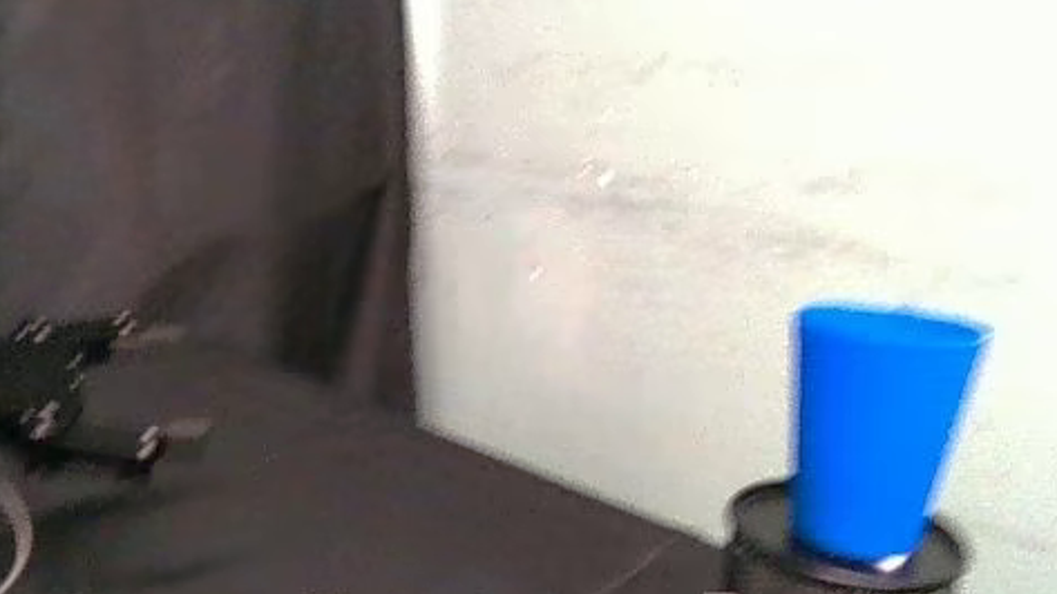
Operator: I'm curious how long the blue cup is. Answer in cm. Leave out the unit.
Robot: 9.6
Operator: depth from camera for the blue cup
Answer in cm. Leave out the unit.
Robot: 28.6
